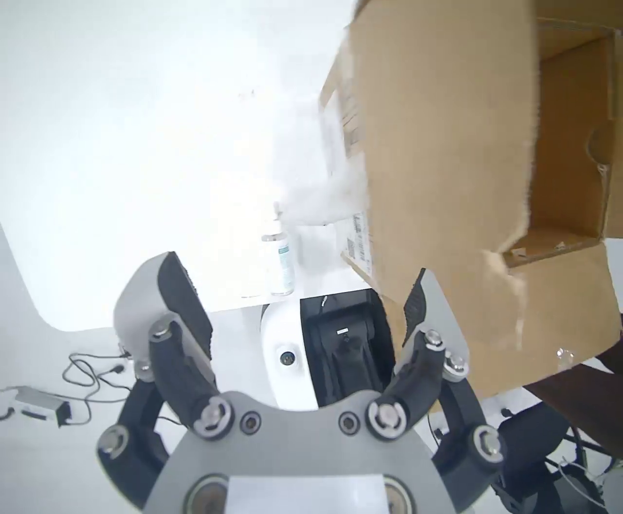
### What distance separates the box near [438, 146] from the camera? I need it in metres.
0.134 m

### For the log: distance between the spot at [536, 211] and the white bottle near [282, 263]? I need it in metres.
0.399 m

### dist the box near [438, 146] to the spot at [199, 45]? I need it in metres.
0.340 m

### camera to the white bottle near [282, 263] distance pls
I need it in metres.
0.345 m

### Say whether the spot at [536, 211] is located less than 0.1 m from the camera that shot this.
Nope

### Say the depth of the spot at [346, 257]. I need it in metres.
0.349 m

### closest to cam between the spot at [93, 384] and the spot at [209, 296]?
The spot at [209, 296]

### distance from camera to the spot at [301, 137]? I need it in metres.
0.333 m

